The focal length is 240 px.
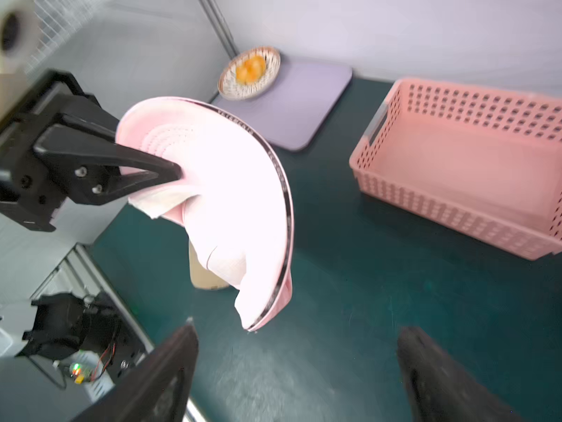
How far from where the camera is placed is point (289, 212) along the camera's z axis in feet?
0.498

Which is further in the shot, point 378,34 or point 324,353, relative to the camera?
point 378,34

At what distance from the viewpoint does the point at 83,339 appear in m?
0.453

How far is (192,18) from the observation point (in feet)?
2.178

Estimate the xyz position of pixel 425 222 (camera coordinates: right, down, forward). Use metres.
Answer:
(0.254, 0.018, 0.403)

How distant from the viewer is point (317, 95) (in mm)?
637

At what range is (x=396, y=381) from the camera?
322 millimetres

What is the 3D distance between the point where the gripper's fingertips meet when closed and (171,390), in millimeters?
45

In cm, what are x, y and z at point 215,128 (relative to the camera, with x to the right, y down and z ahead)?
(-4.9, -5.9, 18.1)

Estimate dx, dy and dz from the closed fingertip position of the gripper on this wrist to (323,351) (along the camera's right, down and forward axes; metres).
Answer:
(0.063, 0.155, 0.273)

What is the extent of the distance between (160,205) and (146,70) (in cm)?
58.7

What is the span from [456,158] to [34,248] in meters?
1.003

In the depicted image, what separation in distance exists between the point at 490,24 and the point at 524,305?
43.8 cm

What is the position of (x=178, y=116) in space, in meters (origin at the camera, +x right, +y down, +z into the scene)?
(-0.078, -0.068, 0.185)

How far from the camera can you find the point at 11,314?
15.24 inches

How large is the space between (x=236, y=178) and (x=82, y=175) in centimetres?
10.9

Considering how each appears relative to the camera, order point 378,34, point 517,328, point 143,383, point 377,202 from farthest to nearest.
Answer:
point 378,34 → point 377,202 → point 517,328 → point 143,383

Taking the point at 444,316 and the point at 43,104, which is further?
the point at 444,316

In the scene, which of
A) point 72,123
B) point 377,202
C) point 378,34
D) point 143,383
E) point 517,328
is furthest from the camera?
point 378,34

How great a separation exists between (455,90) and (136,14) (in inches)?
28.53

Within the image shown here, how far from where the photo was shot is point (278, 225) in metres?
0.157

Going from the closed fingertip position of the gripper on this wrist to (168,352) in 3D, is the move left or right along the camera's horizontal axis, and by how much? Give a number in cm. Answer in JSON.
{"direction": "left", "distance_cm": 4.2}

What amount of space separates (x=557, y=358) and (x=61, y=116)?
0.559m

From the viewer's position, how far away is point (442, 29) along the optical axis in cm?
44.5

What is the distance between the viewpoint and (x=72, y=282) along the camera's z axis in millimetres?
647

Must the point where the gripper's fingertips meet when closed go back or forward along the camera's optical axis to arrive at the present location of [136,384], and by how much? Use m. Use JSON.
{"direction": "back", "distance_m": 0.029}

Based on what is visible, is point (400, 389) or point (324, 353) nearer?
point (400, 389)
